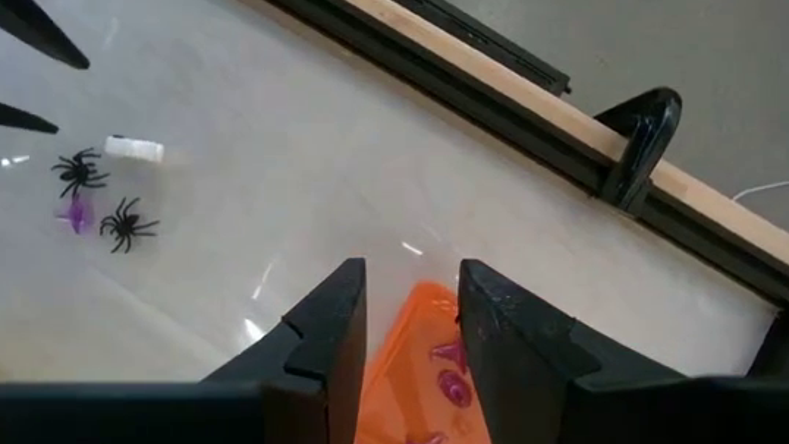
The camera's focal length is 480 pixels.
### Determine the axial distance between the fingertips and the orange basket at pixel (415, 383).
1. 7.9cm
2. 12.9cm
2

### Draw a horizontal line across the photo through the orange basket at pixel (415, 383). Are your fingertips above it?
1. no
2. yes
2

